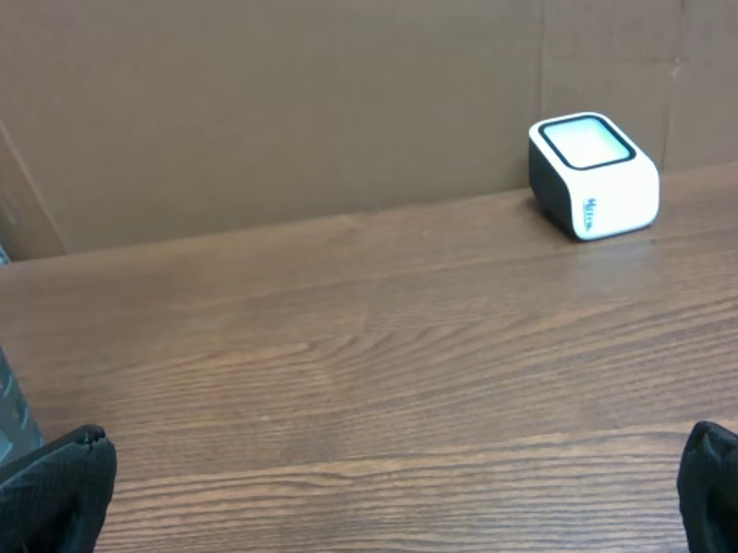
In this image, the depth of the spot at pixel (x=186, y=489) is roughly 11.9 in.
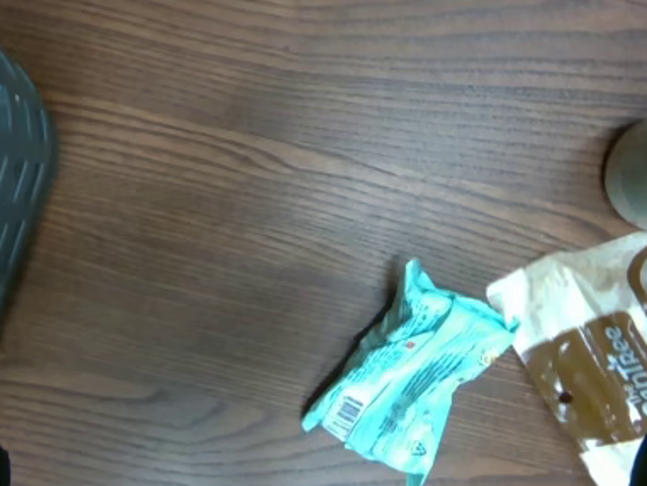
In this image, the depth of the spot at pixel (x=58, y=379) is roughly 13.0 in.
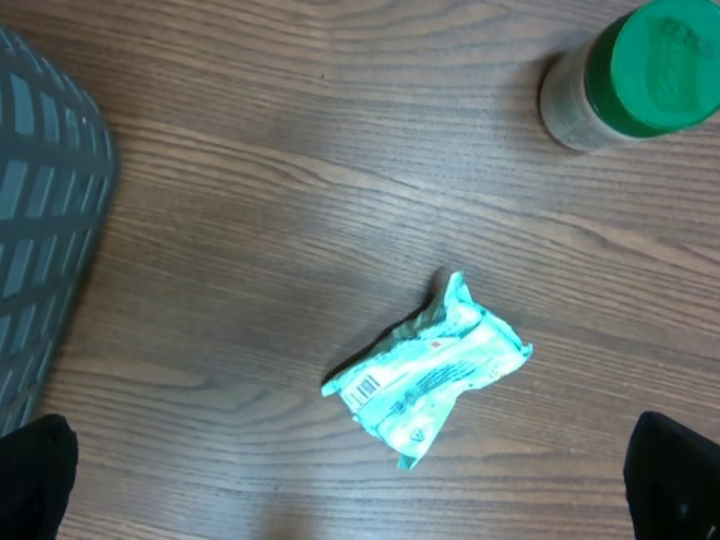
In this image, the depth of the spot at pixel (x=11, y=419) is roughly 10.3 in.
